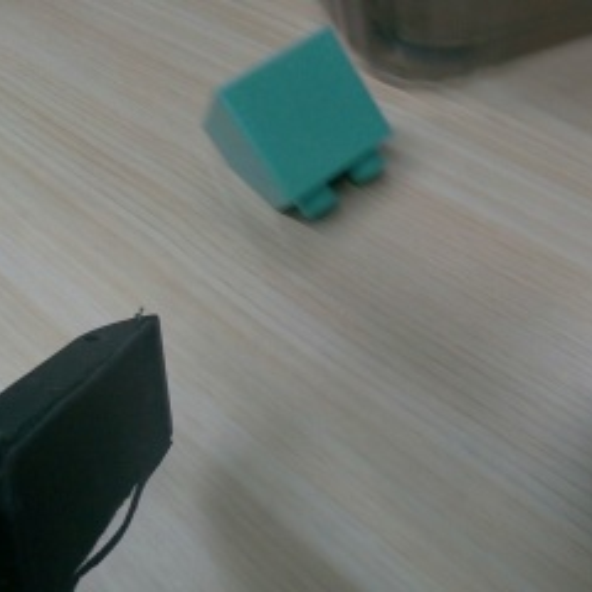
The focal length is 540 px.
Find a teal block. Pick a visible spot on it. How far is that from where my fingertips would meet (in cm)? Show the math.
Where the fingertips would meet: pixel (421, 327), depth: about 11.2 cm
Teal block: pixel (299, 117), depth: about 12.3 cm
Forward = object depth - fingertip depth = 12.3 - 11.2 = 1.1 cm
Right of the fingertips: about -2.7 cm
Down from the fingertips: about -4.7 cm
Straight-line distance = sqrt(forward^2 + right^2 + down^2) = sqrt(1.1^2 + (-2.7)^2 + (-4.7)^2) = 5.5 cm
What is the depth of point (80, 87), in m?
0.168
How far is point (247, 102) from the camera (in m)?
0.118
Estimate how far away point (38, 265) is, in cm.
13.4
